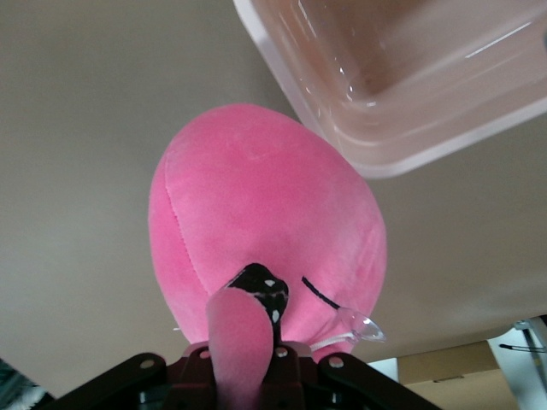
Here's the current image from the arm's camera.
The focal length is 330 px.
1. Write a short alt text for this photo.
A robot gripper holds a pink plush object near a clear plastic container.
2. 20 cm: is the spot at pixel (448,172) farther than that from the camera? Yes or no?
yes
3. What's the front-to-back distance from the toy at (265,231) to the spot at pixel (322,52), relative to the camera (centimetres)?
Estimated 17.8 cm.
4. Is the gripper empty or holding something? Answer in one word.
Holding
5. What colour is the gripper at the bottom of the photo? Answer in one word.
Black
